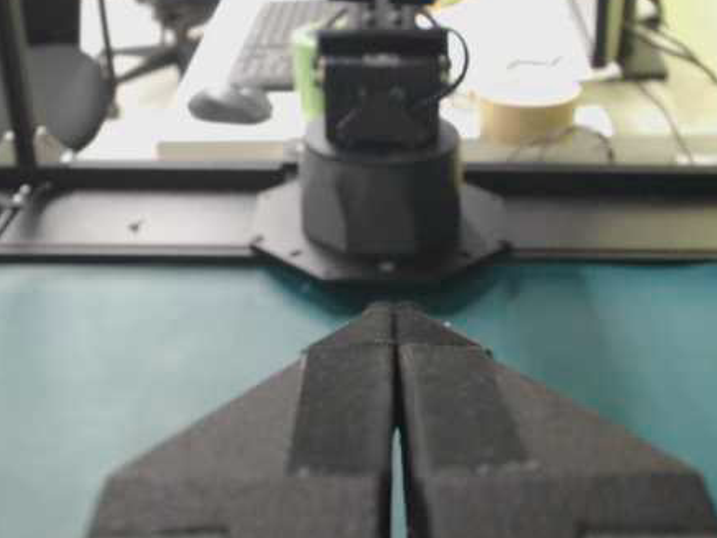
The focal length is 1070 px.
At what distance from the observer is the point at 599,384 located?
26.95 inches

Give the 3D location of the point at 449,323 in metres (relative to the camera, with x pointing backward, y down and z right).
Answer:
(-0.756, 0.039, 0.065)

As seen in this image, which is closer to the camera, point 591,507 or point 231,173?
point 591,507

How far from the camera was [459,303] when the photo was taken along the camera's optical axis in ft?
2.559

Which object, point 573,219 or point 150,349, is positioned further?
point 573,219

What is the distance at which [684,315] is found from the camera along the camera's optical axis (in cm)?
76.1

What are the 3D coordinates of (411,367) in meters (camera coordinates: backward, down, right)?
(-0.128, 0.012, 0.006)

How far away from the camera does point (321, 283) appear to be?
77.8 centimetres

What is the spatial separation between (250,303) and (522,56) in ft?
2.182

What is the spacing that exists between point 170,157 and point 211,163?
135mm

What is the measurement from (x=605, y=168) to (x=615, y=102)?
252 millimetres

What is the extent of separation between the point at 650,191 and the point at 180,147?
1.530ft

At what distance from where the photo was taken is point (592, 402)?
0.666 metres

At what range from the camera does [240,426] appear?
103 mm

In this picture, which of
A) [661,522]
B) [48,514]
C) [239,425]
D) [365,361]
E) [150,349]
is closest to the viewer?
[661,522]

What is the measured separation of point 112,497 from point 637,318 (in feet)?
2.316

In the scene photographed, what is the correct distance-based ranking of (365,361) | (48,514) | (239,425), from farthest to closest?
1. (48,514)
2. (365,361)
3. (239,425)

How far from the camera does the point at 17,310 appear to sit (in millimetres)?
790

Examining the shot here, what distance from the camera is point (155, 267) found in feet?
2.772

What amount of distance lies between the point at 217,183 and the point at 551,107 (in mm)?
340

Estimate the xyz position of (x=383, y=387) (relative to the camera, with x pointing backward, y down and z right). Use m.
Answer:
(-0.118, 0.013, 0.003)

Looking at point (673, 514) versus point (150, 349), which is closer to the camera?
point (673, 514)

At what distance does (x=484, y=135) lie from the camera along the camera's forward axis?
1.089 metres
